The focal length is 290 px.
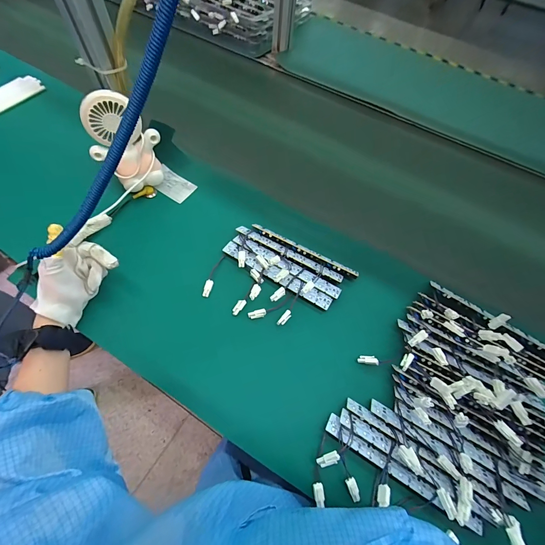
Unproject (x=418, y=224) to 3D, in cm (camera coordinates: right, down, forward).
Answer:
(30.6, -10.1, 60.3)

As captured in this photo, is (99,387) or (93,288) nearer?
(93,288)

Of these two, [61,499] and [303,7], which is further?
[303,7]

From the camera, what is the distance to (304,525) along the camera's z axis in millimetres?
237

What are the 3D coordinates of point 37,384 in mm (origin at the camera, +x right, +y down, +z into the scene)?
(-271, 129, 333)

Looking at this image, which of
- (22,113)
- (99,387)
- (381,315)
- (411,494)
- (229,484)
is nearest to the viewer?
(229,484)

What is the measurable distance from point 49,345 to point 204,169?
1.293ft

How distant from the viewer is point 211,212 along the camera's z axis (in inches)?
20.42

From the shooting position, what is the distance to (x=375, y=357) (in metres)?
0.397

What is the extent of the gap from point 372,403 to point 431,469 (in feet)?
0.303

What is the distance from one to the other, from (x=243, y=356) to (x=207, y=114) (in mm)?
534

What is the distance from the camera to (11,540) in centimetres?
21.5

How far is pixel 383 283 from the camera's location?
46.8cm

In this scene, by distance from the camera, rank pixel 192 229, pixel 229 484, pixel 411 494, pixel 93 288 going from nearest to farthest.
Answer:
pixel 229 484 → pixel 411 494 → pixel 93 288 → pixel 192 229

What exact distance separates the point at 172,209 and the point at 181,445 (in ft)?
2.788

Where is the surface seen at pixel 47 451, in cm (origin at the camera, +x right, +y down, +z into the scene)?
(-24.1, 19.2, 30.9)

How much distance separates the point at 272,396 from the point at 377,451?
5.58 inches

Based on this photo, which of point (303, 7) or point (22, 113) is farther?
point (303, 7)

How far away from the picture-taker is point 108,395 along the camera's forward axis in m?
1.054

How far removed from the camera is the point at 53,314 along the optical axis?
369mm

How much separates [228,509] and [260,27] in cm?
101.1

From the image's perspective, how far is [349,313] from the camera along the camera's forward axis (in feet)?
1.445

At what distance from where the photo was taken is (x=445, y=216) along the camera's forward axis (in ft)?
1.906
